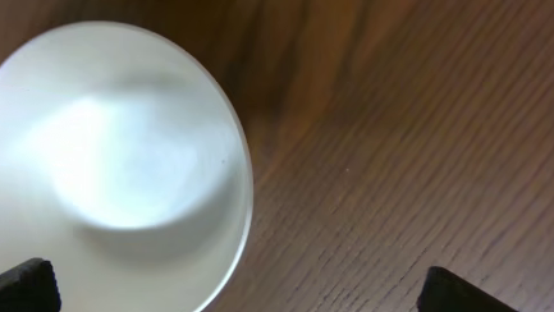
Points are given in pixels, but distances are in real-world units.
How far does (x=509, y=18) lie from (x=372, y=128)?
67 mm

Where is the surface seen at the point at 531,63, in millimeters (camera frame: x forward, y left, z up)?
(171, -99, 36)

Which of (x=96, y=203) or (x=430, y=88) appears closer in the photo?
(x=430, y=88)

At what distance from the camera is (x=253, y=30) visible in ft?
0.600

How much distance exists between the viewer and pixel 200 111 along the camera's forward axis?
0.183m

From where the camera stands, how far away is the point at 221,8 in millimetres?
184

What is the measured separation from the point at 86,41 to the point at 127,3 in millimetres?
44

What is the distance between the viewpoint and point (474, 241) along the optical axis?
17.9cm

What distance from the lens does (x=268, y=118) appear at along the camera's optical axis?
18.5 centimetres

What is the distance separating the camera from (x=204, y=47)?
0.186 metres

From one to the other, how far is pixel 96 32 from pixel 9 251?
0.101 m

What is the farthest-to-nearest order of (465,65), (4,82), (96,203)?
1. (96,203)
2. (465,65)
3. (4,82)

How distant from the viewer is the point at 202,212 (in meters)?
0.191

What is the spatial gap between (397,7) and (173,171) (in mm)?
121

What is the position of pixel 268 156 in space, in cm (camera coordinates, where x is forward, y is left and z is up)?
(18.6, 0.4, 0.0)

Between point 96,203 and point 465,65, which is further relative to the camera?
point 96,203

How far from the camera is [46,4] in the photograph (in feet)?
0.637

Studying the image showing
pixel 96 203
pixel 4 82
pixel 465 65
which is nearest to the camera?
pixel 4 82

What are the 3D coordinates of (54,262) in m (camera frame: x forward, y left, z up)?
(0.180, 0.101, -0.049)

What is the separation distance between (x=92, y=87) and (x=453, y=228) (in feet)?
0.548

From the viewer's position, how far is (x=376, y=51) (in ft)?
0.583

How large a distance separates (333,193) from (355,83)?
4.8cm
